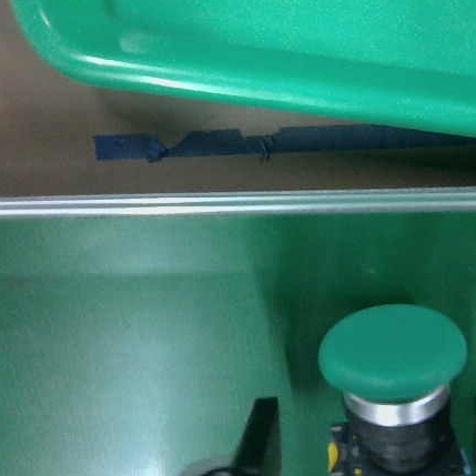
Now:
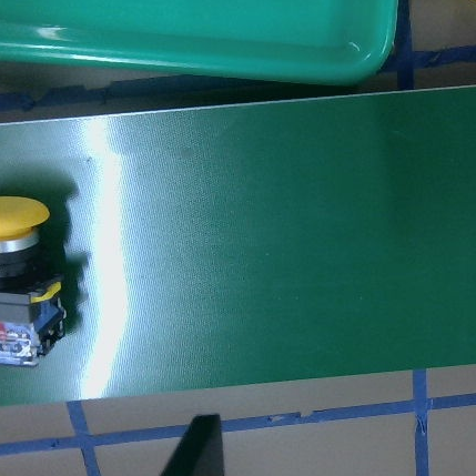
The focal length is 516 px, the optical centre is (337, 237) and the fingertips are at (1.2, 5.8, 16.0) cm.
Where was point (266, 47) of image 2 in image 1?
out of view
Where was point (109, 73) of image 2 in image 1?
[279, 116]
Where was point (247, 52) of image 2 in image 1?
out of view
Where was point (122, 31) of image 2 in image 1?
[309, 55]
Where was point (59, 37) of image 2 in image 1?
[218, 60]
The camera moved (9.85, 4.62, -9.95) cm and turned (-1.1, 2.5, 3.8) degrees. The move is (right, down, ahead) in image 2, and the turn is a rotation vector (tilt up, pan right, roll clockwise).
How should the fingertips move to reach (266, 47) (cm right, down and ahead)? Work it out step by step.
In image 1: out of view, so can't triangulate
Depth: about 29.4 cm
Right of the camera = (x - centre x) * depth / focal length = (266 - 337) * 29.4 / 516 = -4.0 cm
Down from the camera = (y - centre y) * depth / focal length = (47 - 237) * 29.4 / 516 = -10.8 cm
Offset = (right, down, depth) - fingertips = (-4.0, -10.8, 29.4) - (1.2, 5.8, 16.0) = (-5.2, -16.6, 13.4) cm
Between the fingers? no
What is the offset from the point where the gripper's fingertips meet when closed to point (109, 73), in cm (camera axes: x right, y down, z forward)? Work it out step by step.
In image 1: (279, 116)
Lens distortion: small
With the camera's turn undone = (279, 116) rotated by (1.1, -2.5, -3.8) degrees = (247, 110)
Shift in x = 247 - 109 = 138 px
Pixels from centre = 247 - 337 = -90 px
Depth = (focal length * move right - pixels from centre * move ahead) / shift = (516 * 9.85 - (-90) * (-9.95)) / 138 = (5082.6 - 895.5) / 138 = 4187.1 / 138 = 30.3 cm
Right of the camera = (x - centre x) * depth / focal length = (109 - 337) * 30.3 / 516 = -13.4 cm
Down from the camera = (y - centre y) * depth / focal length = (73 - 237) * 30.3 / 516 = -9.6 cm
Offset = (right, down, depth) - fingertips = (-13.4, -9.6, 30.3) - (1.2, 5.8, 16.0) = (-14.6, -15.4, 14.3) cm
Between the fingers? no
